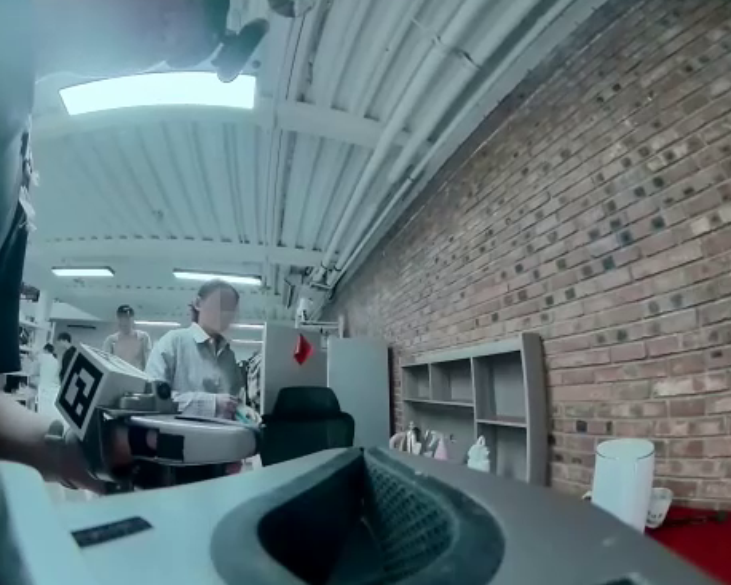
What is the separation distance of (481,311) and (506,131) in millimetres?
934

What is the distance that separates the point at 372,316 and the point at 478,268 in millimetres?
1372

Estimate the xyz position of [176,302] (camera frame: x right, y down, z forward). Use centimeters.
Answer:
(-356.5, 6.4, 388.1)

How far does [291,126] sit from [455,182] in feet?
3.553

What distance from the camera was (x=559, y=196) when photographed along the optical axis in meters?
0.791

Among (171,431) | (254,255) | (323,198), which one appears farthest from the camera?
(254,255)

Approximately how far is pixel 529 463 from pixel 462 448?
50.3 cm

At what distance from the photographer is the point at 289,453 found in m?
0.961

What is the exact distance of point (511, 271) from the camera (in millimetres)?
991

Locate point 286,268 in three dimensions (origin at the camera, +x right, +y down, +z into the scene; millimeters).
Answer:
(-1238, -396, 3725)

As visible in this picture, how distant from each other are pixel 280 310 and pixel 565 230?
13.172 feet

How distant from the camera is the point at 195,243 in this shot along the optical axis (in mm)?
2794

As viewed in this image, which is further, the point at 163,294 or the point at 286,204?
the point at 163,294

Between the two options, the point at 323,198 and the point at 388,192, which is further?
the point at 323,198

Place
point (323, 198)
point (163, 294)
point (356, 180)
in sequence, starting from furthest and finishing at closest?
1. point (163, 294)
2. point (323, 198)
3. point (356, 180)

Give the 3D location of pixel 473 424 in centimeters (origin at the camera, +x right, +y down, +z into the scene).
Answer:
(54.1, 63.8, 101.5)

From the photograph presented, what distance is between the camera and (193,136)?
1.493m

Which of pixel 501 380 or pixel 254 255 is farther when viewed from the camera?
pixel 254 255

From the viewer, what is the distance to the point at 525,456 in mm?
723

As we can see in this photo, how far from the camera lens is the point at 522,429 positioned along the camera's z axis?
0.778 metres

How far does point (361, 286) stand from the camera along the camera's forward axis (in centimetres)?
281.1

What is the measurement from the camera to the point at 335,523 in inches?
2.49

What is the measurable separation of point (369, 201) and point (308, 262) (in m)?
1.438
